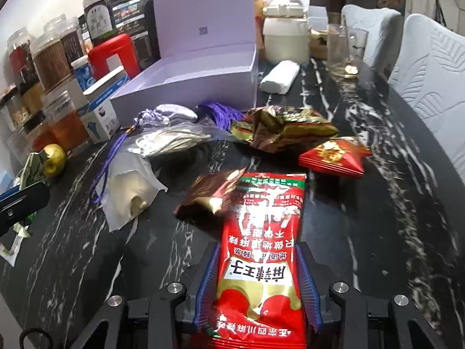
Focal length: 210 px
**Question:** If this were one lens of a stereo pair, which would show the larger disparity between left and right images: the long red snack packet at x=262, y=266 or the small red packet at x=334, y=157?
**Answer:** the long red snack packet

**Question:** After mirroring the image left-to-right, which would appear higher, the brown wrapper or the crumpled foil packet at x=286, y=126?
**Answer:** the crumpled foil packet

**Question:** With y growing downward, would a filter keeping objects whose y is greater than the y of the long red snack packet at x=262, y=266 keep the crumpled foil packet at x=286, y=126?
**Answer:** no

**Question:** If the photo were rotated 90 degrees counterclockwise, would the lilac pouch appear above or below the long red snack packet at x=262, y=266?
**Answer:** below

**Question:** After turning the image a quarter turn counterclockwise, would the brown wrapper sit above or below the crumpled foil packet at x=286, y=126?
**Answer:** below

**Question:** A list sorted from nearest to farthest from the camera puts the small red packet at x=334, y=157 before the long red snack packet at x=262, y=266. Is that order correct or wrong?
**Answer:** wrong

